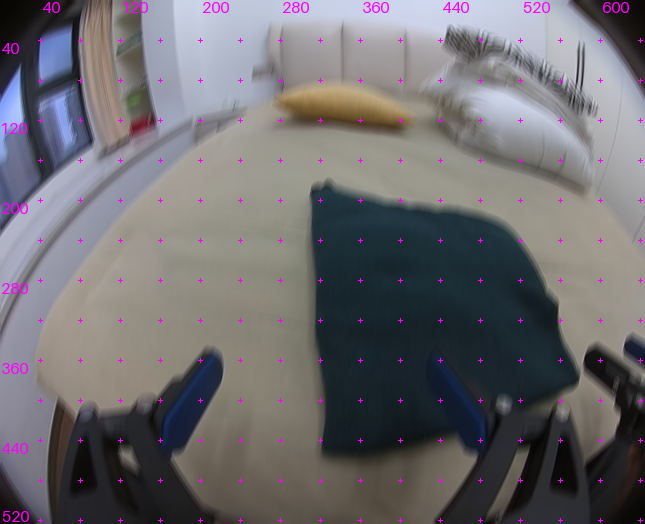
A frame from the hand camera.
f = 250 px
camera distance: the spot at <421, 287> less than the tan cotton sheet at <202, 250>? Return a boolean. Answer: true
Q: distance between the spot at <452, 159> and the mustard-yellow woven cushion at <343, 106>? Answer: Estimated: 344 mm.
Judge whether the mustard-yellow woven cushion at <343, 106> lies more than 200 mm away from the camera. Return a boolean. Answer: true
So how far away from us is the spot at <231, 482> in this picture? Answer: It's 112 mm away.
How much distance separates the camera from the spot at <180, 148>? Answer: It's 1490 mm away.
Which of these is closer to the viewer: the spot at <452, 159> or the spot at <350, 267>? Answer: It's the spot at <350, 267>.
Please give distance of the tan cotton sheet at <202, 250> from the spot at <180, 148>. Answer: Around 1831 mm, point to point.
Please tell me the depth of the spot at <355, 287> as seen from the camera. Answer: The camera is 204 mm from the spot at <355, 287>.
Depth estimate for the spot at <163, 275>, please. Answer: Estimated at 234 mm.
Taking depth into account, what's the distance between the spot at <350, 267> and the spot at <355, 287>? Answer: The distance is about 24 mm.
